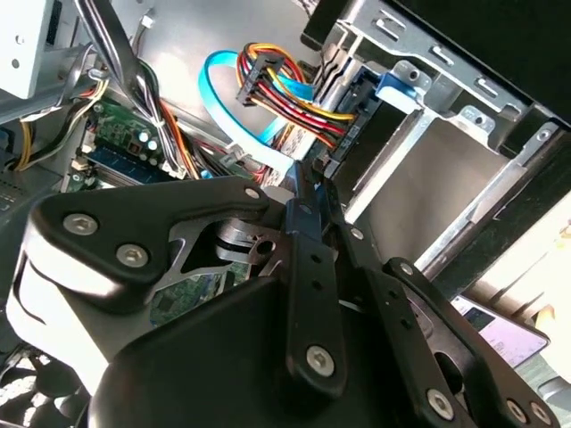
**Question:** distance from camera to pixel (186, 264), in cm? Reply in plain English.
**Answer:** 10.2 cm or so.

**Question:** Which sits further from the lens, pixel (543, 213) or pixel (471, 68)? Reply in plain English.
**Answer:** Pixel (543, 213) is deeper.

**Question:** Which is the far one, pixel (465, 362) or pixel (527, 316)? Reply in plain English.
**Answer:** Looks like pixel (527, 316).

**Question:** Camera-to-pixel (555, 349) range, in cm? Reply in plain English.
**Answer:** I'd say 42.9 cm.

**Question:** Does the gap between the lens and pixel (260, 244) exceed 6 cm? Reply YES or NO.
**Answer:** YES

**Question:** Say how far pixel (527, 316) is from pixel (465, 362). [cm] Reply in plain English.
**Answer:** roughly 40.9 cm

